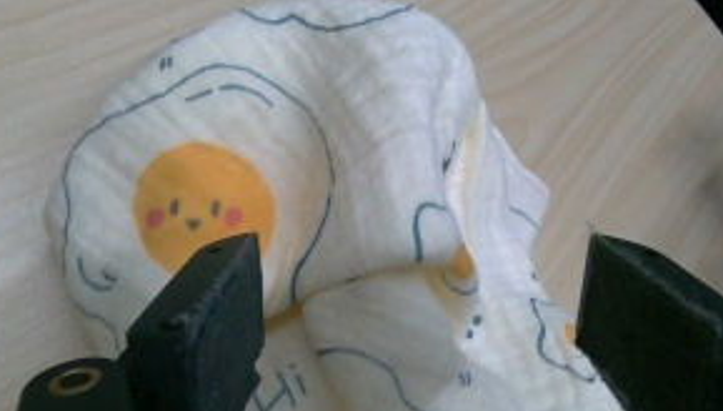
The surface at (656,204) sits 10 in from the camera.
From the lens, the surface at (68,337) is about 5 in away.
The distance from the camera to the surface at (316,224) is 5 in.
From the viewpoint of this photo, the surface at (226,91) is 5 in away.
